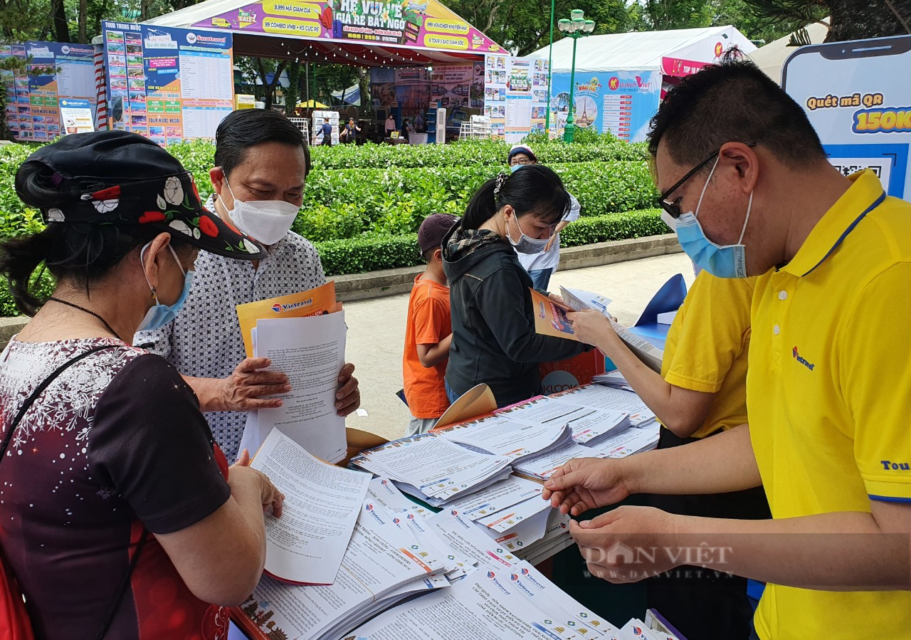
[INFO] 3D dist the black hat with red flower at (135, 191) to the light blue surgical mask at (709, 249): 649 millimetres
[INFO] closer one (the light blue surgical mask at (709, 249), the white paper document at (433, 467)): the light blue surgical mask
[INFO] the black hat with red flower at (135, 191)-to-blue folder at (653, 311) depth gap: 1074 millimetres
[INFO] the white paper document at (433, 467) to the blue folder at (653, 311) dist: 817 millimetres
